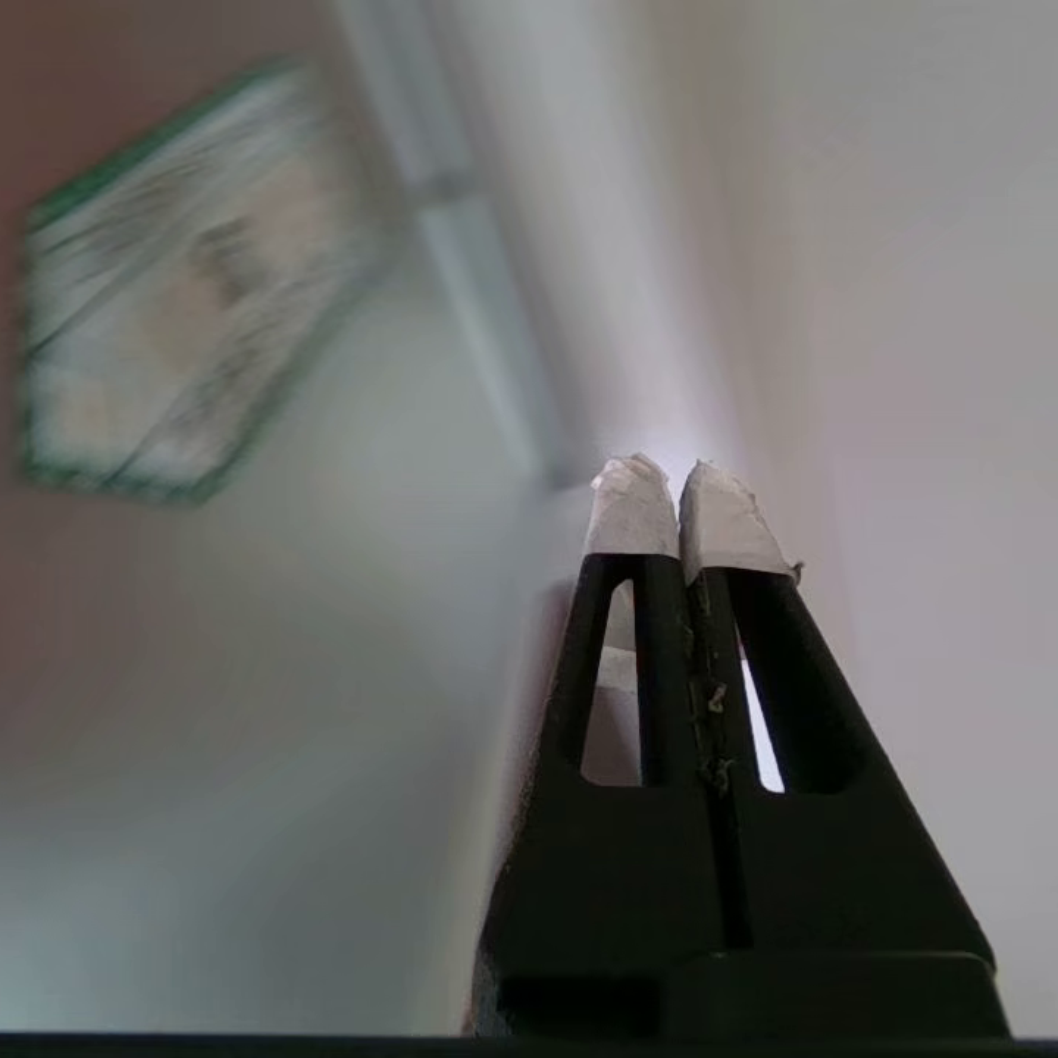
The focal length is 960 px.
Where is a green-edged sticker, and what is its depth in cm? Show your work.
Location: (185, 278)
Edge pixels: (103, 162), (267, 420)
Apparent size = sqrt((267 - 103)^2 + (420 - 162)^2) = 306 px
Physical size ≈ 14.4 cm
Depth = focal length * physical size / apparent size = 960 * 14.4 / 306 = 45.2 cm
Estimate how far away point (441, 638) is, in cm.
65.4
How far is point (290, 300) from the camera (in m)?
0.52
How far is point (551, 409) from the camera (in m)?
0.71
